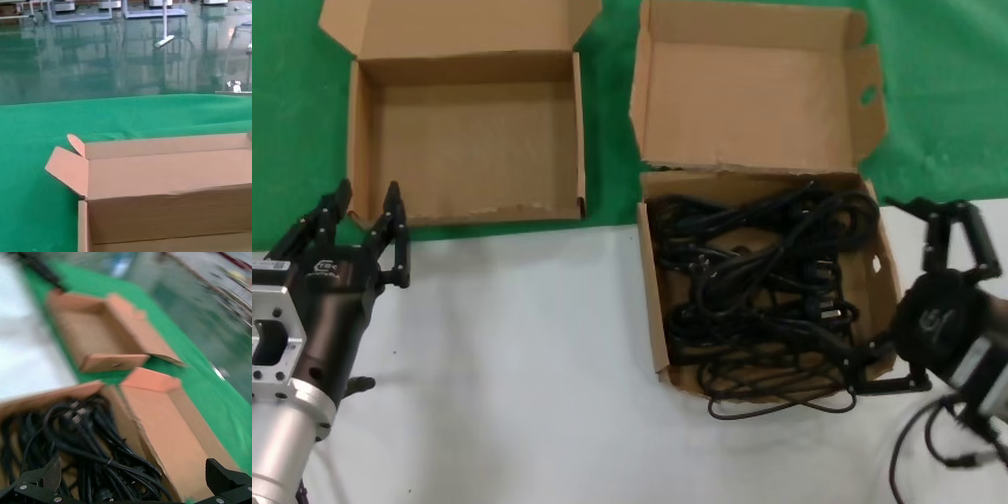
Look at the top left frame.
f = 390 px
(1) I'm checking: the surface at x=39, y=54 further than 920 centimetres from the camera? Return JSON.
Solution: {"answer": false}
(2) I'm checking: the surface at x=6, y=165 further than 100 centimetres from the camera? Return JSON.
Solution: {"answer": false}
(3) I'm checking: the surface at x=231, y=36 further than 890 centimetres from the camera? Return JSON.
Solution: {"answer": false}
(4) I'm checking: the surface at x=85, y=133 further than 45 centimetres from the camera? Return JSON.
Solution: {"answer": true}
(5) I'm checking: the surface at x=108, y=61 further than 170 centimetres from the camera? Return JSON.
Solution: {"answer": true}
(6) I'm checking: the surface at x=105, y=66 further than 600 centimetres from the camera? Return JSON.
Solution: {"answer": false}
